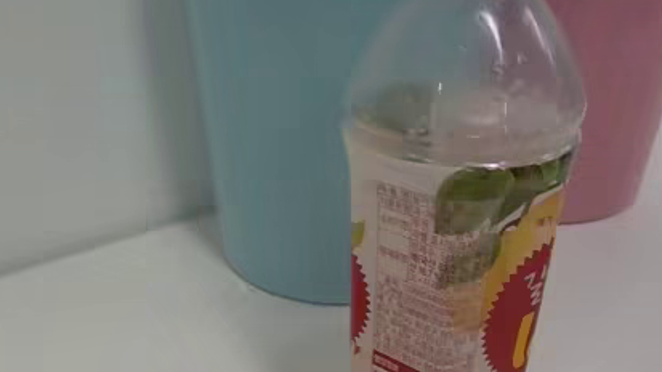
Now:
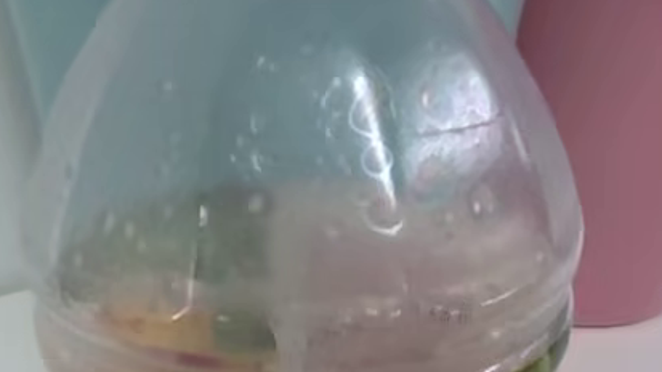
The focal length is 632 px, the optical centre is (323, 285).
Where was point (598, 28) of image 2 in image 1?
[545, 6]
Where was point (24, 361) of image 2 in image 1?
[174, 268]
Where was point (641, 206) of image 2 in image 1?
[589, 124]
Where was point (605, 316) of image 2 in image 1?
[575, 211]
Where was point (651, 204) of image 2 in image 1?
[595, 123]
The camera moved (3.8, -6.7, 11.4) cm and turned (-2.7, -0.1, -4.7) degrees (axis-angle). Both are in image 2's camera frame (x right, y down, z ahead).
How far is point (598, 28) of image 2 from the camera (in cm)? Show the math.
Same point in image 1: (545, 6)
Lens distortion: small
Without the rotation = (545, 6) rotated by (2.7, 0.1, 4.7) degrees = (575, -11)
Disparity in y = -11 − 28 = -39 px
Pixels from centre = -11 − 285 = -296 px
Depth = (focal length × move down − pixels from centre × move ahead) ÷ disparity = (632 × (-6.7) − (-296) × 11.4) ÷ (-39) = (-4234.4 − (-3374.4)) ÷ (-39) = -860 ÷ (-39) = 22.1 cm
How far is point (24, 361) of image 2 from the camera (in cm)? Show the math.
Same point in image 1: (174, 268)
Lens distortion: small
Without the rotation = (174, 268) rotated by (2.7, 0.1, 4.7) degrees = (178, 226)
Disparity in x = 178 − 24 = 154 px
Pixels from centre = 178 − 323 = -145 px
Depth = (focal length × move right − pixels from centre × move ahead) ÷ disparity = (632 × 3.8 − (-145) × 11.4) ÷ 154 = (2401.6 − (-1653)) ÷ 154 = 4054.6 ÷ 154 = 26.3 cm
